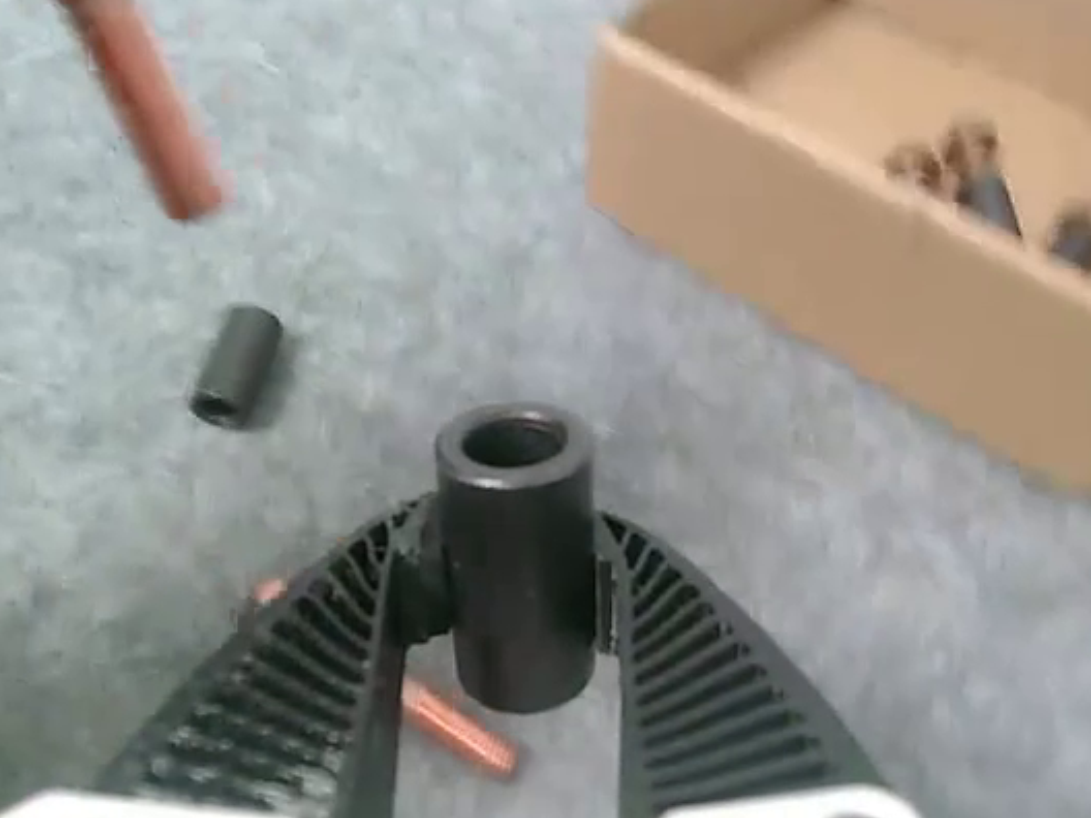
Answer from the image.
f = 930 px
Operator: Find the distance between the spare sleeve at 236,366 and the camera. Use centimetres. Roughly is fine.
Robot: It's about 27 cm away.
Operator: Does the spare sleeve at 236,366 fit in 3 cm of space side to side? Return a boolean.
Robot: true
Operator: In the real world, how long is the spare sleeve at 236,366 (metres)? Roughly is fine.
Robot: I'd say 0.04 m.
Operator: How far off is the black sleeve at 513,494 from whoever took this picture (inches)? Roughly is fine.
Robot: I'd say 4 in.
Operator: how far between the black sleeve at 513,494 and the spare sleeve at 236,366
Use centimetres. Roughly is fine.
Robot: About 18 cm, straight-line.
